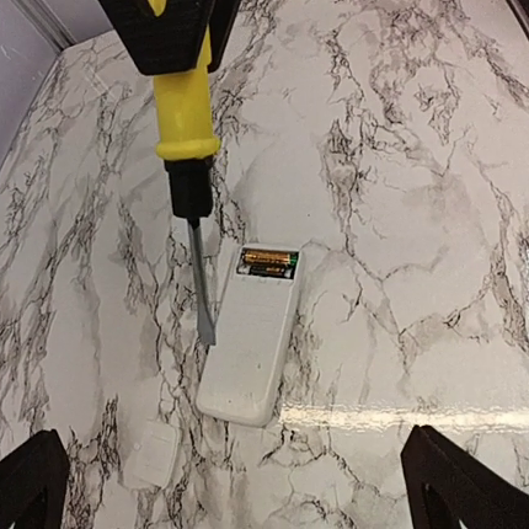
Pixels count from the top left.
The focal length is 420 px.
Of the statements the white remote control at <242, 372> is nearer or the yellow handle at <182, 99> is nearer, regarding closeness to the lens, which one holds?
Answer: the yellow handle is nearer
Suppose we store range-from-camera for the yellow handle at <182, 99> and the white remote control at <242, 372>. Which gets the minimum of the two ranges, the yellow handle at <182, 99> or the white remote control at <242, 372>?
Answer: the yellow handle
